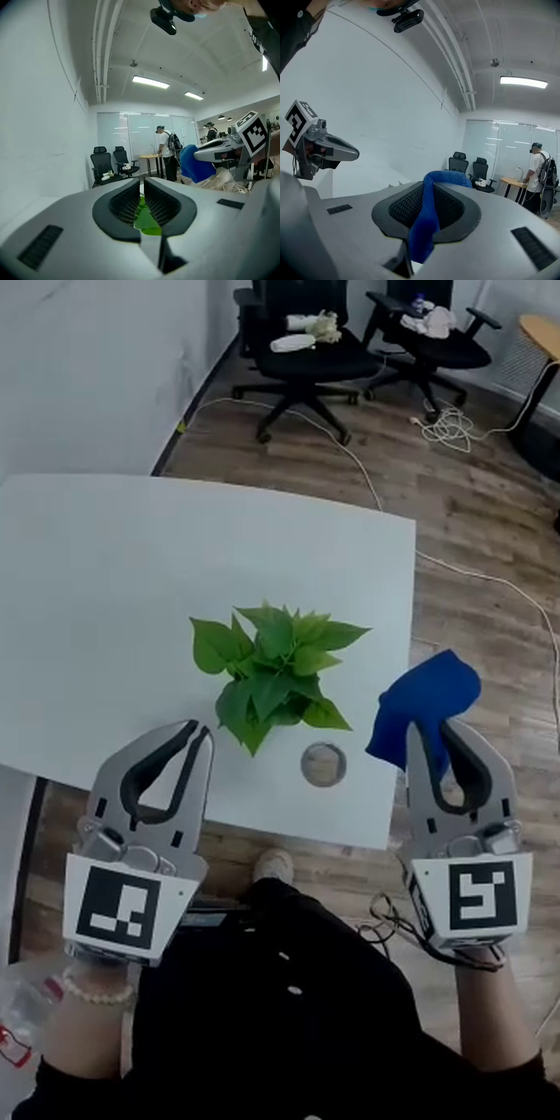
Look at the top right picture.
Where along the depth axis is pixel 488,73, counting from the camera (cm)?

Close to 152.8 cm.

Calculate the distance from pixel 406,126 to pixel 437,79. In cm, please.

I'd say 126.8 cm.

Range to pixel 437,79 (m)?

It's roughly 1.486 m from the lens.

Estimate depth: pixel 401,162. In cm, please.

111.2 cm, roughly.

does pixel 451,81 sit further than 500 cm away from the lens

no

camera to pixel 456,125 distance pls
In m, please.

Maybe 2.548 m.

